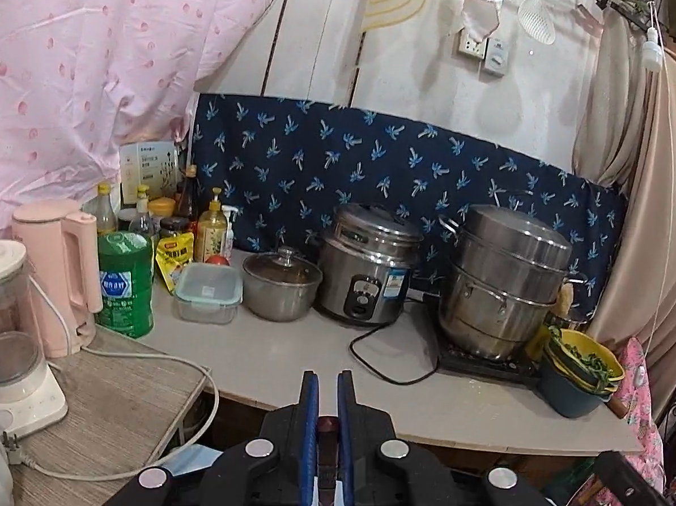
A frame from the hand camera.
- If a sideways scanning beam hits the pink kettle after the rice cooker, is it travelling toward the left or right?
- Left
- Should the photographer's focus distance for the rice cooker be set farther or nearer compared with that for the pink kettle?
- Farther
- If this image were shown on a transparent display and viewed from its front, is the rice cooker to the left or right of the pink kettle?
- Right
